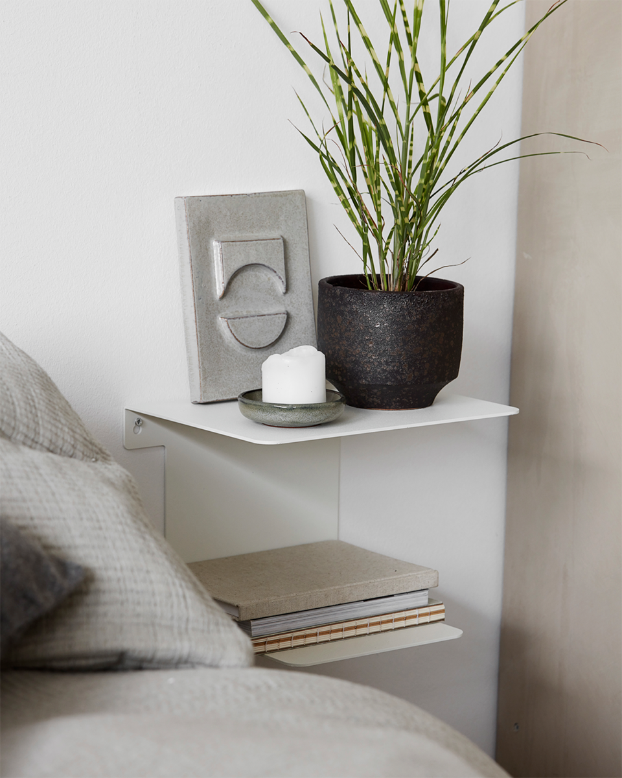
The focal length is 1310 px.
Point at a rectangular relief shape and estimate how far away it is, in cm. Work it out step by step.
Position in the image: (241, 286)
Opposite edges: (229, 398), (253, 194)
Size in the image = √((253 − 229)² + (398 − 194)²) = 205 px
Physical size ≈ 22.5 cm
Distance = focal length × physical size ÷ size in the image = 1310 × 22.5 ÷ 205 = 143.8 cm
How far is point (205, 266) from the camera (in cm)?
141.5
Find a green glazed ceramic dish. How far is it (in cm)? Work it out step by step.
Position in the image: (291, 412)
Opposite edges: (240, 409), (343, 411)
Size in the image = √((343 − 240)² + (411 − 409)²) = 103 px
Physical size ≈ 10.4 cm
Distance = focal length × physical size ÷ size in the image = 1310 × 10.4 ÷ 103 = 132.3 cm
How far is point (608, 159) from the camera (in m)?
1.474
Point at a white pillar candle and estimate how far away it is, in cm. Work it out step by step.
Position in the image: (295, 377)
Opposite edges: (261, 386), (325, 368)
Size in the image = √((325 − 261)² + (386 − 368)²) = 66 px
Physical size ≈ 6.7 cm
Distance = focal length × physical size ÷ size in the image = 1310 × 6.7 ÷ 66 = 133.0 cm
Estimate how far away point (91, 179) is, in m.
1.359
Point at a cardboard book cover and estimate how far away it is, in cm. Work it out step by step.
Position in the image: (307, 577)
Opposite edges: (202, 582), (435, 572)
Size in the image = √((435 − 202)² + (582 − 572)²) = 233 px
Physical size ≈ 25.4 cm
Distance = focal length × physical size ÷ size in the image = 1310 × 25.4 ÷ 233 = 142.8 cm
